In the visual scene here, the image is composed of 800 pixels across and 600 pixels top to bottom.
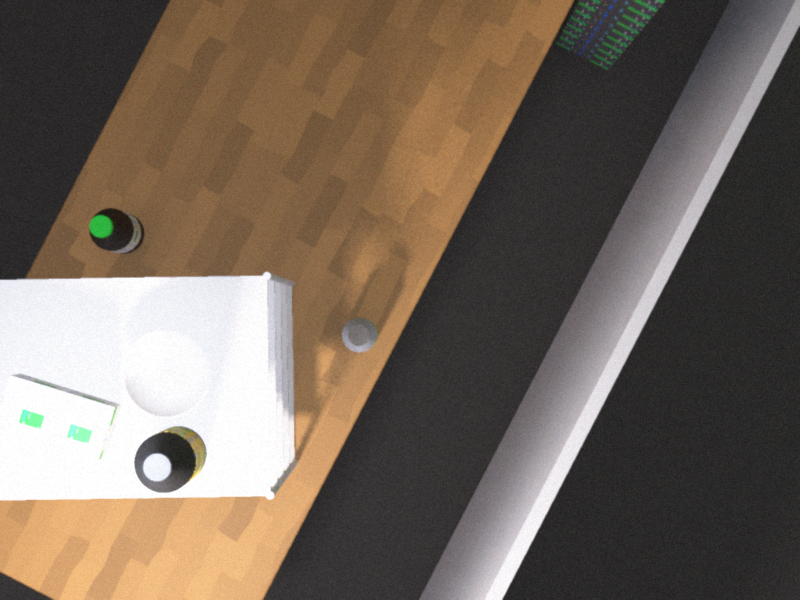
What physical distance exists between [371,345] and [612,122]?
3.636 ft

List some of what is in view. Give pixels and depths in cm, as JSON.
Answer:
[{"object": "bottle", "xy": [359, 334], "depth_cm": 279.7}]

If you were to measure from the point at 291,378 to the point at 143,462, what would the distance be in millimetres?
726

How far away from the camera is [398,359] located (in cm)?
376.9

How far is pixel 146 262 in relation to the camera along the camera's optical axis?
9.666 ft

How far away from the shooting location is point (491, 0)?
9.675 ft

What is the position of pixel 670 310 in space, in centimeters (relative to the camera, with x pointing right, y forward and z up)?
(51.1, 376.9, -2.0)

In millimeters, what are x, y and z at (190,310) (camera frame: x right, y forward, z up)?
(-252, 2399, -13)

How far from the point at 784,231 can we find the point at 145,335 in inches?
68.77

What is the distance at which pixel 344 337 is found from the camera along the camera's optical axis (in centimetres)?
283.3

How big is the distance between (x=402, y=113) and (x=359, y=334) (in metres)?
0.362

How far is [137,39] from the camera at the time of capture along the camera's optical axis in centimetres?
377.5

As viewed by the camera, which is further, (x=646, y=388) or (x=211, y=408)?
(x=646, y=388)

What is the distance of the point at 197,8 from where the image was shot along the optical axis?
9.677ft

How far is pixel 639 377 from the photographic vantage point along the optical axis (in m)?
3.768

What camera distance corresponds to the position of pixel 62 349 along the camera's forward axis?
94.42 inches

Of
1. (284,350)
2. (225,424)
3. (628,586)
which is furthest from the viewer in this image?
(628,586)

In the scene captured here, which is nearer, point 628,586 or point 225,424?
point 225,424
